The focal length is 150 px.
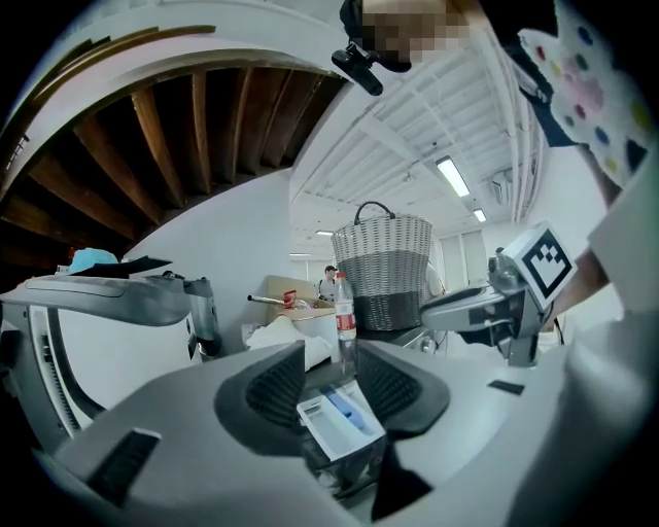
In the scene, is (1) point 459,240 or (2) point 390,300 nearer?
(2) point 390,300

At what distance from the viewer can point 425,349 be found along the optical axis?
1.404 ft

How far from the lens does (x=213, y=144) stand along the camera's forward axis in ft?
2.79

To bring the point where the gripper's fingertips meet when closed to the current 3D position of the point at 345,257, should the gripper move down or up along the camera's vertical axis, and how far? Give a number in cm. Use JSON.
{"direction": "up", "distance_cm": 7.3}

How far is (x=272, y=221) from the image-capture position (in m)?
1.69

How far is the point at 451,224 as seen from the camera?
12.054ft

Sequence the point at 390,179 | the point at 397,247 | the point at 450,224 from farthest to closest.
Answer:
1. the point at 450,224
2. the point at 390,179
3. the point at 397,247

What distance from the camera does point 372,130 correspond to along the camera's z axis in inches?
46.09

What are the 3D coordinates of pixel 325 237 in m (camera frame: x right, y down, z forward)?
(-0.093, -0.762, 4.570)

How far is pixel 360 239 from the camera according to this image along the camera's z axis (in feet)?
1.80

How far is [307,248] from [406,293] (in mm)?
4250

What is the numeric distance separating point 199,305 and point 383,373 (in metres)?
1.15

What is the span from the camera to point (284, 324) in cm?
50.9

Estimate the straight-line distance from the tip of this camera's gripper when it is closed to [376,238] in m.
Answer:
0.46

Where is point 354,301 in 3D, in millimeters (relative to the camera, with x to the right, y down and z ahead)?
(101, 151, 594)

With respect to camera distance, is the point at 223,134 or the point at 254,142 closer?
the point at 223,134

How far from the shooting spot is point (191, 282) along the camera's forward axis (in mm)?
805

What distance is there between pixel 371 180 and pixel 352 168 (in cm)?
44.9

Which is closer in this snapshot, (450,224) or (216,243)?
(216,243)

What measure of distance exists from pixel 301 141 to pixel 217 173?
0.94 meters

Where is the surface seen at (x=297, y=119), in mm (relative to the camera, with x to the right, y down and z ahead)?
(-274, -1229, 1034)

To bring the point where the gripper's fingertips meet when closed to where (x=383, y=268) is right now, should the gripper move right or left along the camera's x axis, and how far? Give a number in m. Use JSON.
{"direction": "right", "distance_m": 0.182}

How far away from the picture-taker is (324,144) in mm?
1330

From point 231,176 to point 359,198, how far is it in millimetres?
2281

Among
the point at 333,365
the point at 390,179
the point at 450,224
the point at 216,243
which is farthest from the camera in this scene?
the point at 450,224

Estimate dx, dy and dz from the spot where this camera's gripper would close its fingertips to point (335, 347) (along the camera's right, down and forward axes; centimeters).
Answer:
(1.0, 20.0, 31.8)

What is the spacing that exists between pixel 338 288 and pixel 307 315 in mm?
446
